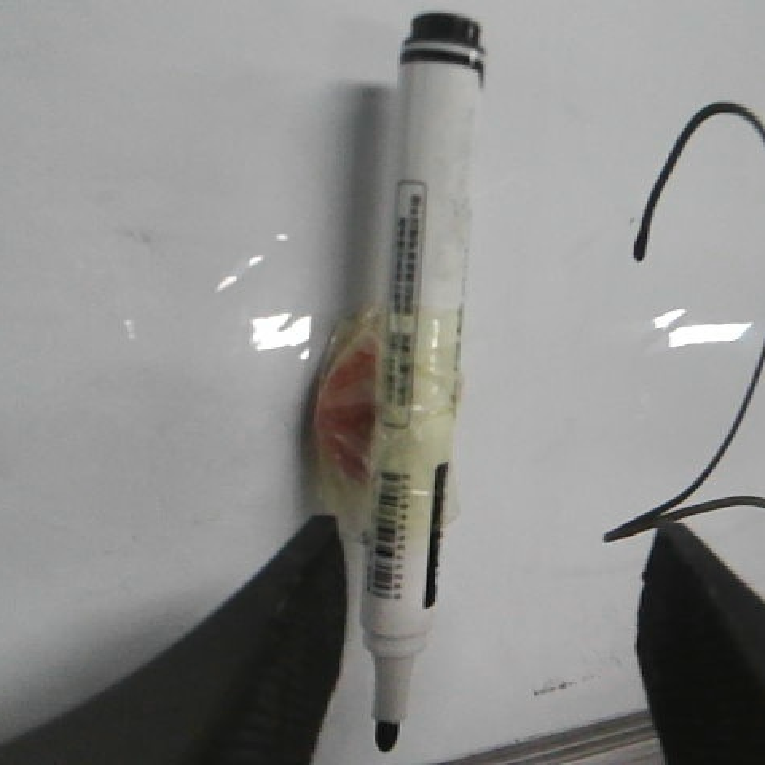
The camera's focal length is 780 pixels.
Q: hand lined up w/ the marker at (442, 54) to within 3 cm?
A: no
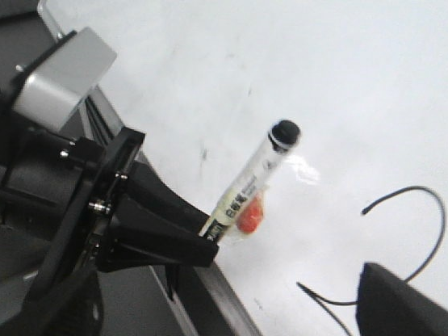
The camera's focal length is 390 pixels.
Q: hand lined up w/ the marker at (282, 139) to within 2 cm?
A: no
